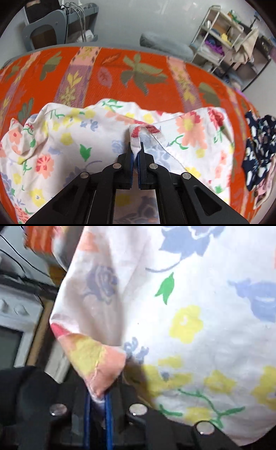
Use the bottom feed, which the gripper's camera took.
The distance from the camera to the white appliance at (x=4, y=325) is 737mm.
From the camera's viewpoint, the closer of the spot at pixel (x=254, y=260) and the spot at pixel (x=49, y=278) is the spot at pixel (x=254, y=260).
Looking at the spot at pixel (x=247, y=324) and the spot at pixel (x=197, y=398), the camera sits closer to the spot at pixel (x=247, y=324).
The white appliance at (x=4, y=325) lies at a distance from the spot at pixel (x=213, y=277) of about 853mm.
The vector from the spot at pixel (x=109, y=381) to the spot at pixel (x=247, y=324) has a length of 67mm.
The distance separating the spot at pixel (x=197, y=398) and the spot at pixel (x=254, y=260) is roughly 68mm.
